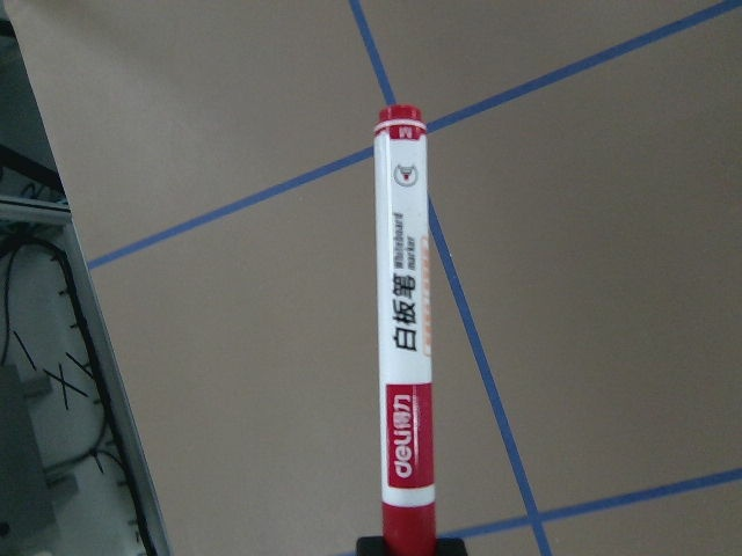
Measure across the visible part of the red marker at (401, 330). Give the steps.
True size ≈ 1.5 cm
Edges: (378, 331), (430, 330)
Size in pixels = √((430 − 378)² + (331 − 330)²) = 52 px
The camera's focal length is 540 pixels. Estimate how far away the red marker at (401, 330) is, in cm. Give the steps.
Distance from the camera = focal length × true size ÷ size in pixels = 540 × 1.5 ÷ 52 = 15.6 cm
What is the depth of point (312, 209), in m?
0.571
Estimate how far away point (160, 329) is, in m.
0.622
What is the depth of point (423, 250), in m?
0.154
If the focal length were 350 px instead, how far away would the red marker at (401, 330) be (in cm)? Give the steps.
Distance from the camera = focal length × true size ÷ size in pixels = 350 × 1.5 ÷ 52 = 10.1 cm
